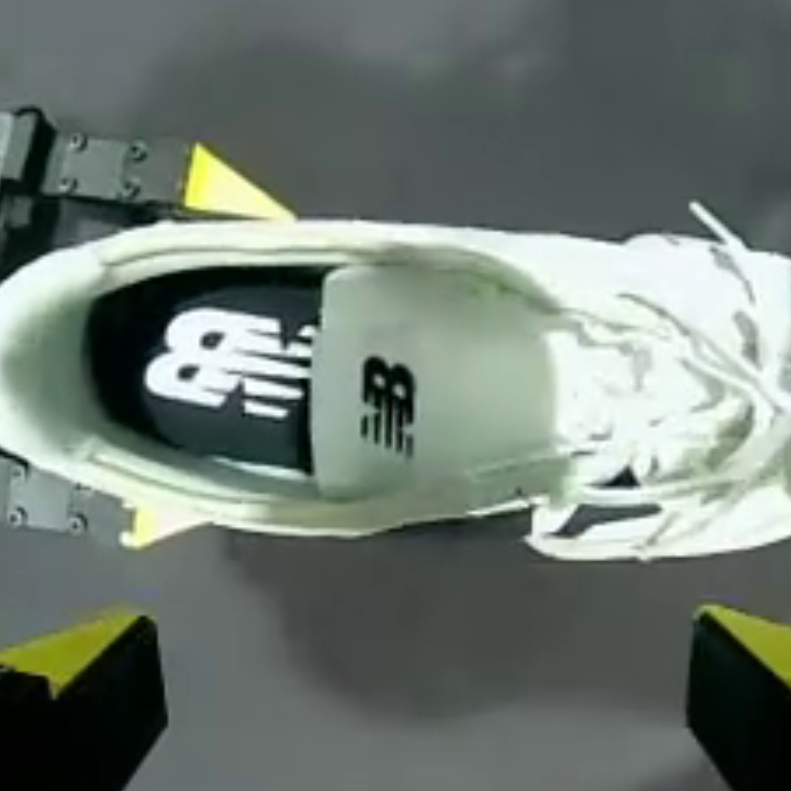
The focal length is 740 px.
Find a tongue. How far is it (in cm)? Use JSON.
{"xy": [435, 376], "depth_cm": 16.6}
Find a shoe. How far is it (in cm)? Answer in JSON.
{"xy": [677, 393], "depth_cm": 18.8}
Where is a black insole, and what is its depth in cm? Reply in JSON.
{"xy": [194, 355], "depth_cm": 21.2}
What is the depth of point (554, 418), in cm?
17.9
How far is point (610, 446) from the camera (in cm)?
18.5
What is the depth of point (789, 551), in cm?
26.9
